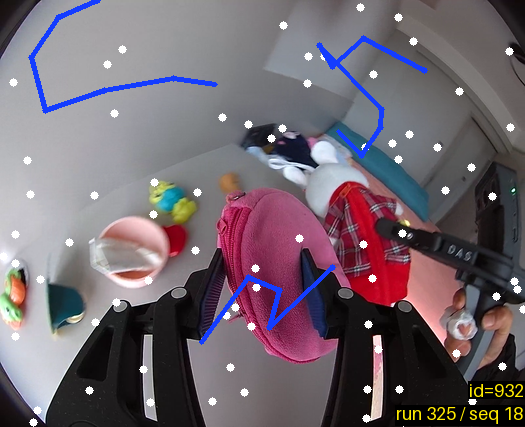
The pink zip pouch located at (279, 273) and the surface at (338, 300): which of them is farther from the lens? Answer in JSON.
{"estimate": "pink zip pouch located at (279, 273)"}
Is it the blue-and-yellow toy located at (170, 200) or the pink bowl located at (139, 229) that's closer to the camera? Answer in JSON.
{"estimate": "pink bowl"}
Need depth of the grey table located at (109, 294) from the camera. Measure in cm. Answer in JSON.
{"estimate_cm": 18.2}
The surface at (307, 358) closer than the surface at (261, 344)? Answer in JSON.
{"estimate": true}
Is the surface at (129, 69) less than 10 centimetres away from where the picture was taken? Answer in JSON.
{"estimate": false}
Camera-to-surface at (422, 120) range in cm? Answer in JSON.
{"estimate_cm": 198.2}
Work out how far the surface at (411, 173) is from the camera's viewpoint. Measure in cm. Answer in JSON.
{"estimate_cm": 248.7}
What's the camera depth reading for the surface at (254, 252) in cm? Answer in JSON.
{"estimate_cm": 10.5}
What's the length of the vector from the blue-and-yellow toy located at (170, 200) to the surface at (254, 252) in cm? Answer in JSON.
{"estimate_cm": 23.2}
